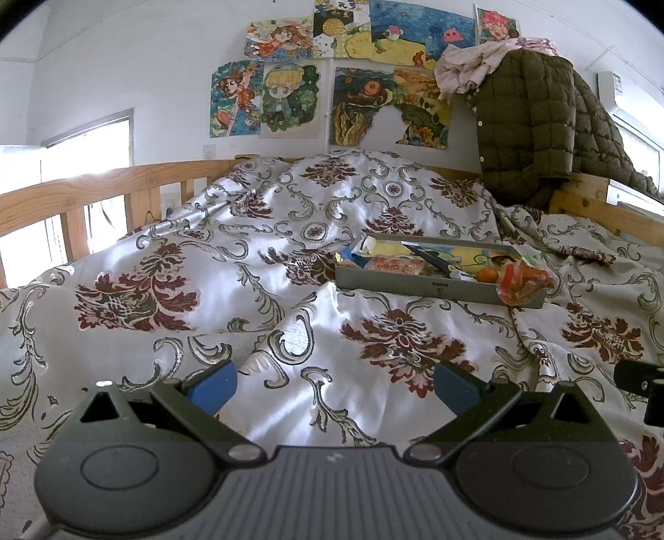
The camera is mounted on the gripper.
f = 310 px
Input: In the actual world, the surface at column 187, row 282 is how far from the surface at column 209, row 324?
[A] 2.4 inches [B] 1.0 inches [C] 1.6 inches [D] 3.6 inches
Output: [A]
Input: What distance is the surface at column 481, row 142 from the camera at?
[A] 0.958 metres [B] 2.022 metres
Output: [A]
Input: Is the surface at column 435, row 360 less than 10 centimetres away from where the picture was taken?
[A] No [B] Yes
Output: [A]
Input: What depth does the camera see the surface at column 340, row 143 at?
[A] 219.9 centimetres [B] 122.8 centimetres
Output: [B]
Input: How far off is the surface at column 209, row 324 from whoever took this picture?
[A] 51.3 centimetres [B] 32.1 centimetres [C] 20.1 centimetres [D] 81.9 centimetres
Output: [B]
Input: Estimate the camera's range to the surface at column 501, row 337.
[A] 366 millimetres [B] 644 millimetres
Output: [A]
